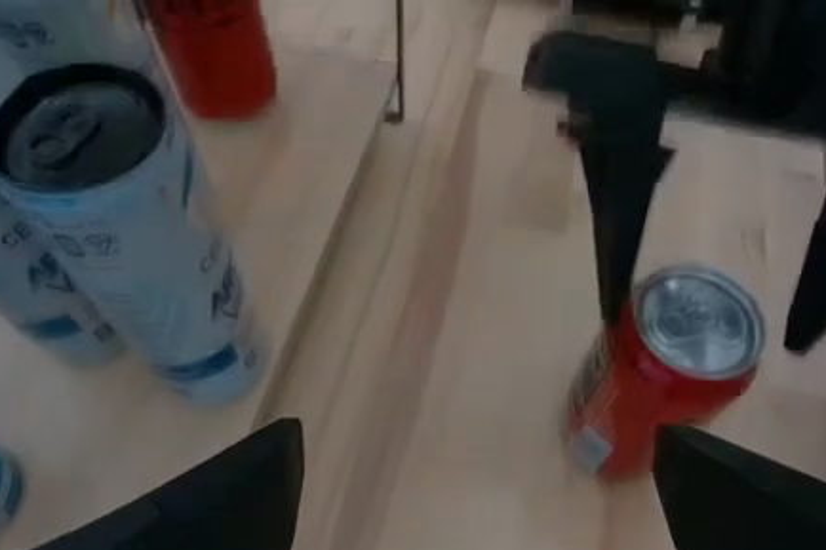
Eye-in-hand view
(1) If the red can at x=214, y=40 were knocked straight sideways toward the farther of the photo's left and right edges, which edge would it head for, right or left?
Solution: right
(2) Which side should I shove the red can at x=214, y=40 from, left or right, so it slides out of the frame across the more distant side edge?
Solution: left
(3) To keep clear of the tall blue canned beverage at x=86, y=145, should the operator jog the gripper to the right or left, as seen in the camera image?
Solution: right
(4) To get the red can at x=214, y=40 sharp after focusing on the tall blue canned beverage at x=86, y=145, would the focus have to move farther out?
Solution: yes
